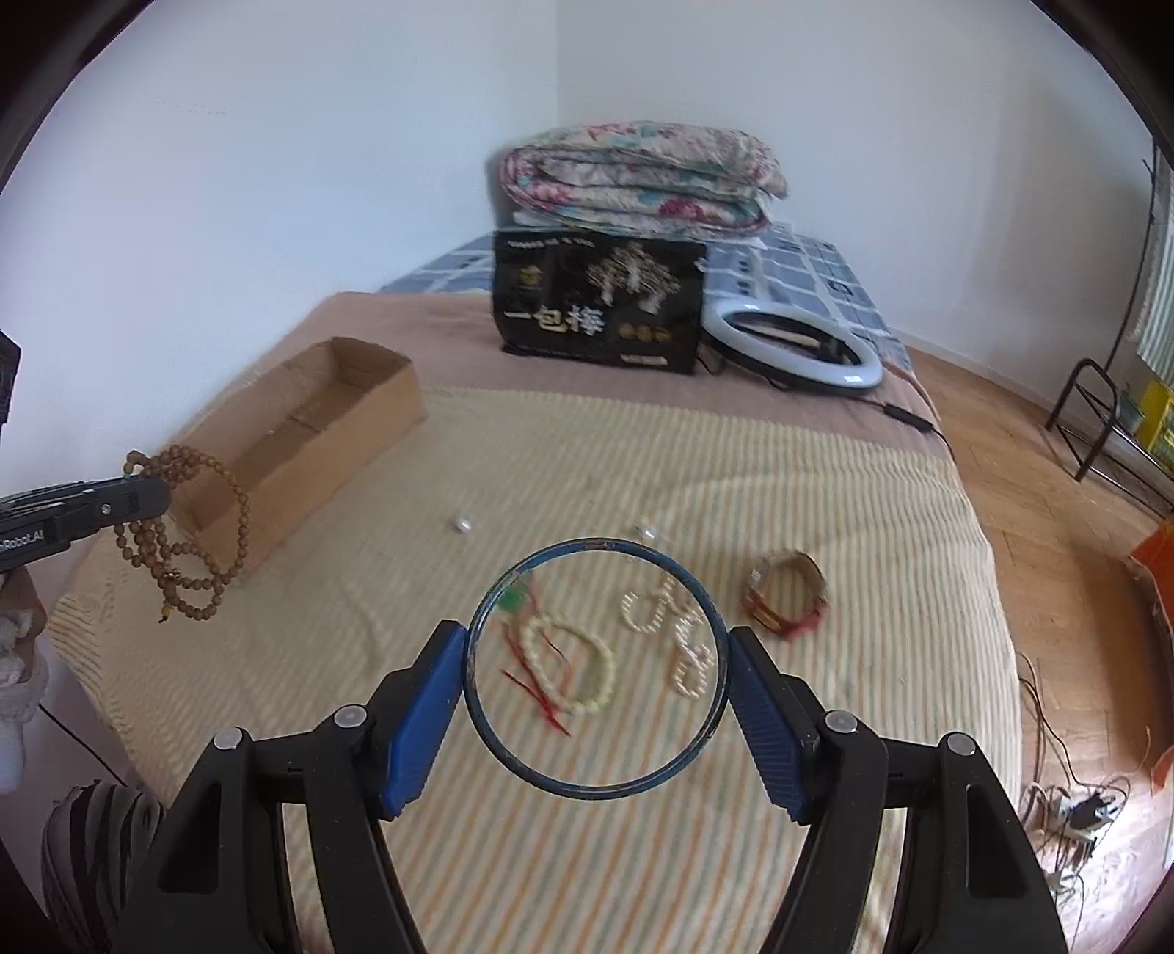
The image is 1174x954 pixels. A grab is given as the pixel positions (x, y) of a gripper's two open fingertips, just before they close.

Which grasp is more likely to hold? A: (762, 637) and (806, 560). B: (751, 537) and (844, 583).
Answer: A

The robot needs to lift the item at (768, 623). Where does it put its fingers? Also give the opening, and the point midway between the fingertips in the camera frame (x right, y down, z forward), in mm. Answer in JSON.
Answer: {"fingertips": [[737, 565], [831, 625]], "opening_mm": 78, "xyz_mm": [129, 56, 277]}

